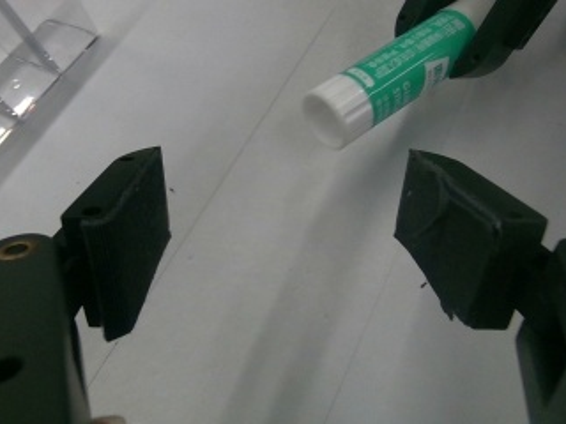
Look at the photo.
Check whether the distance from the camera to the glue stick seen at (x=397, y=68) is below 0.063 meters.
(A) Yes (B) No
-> B
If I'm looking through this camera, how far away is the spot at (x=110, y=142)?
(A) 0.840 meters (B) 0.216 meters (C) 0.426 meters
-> B
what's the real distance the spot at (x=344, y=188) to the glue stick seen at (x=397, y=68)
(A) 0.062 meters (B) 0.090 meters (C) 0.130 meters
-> A
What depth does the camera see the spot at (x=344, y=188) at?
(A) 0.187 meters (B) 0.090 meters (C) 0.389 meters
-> A
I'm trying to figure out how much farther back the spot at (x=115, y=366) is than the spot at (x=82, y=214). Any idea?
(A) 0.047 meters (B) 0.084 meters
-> B
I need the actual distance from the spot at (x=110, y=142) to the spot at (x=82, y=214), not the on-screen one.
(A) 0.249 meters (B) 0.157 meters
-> B
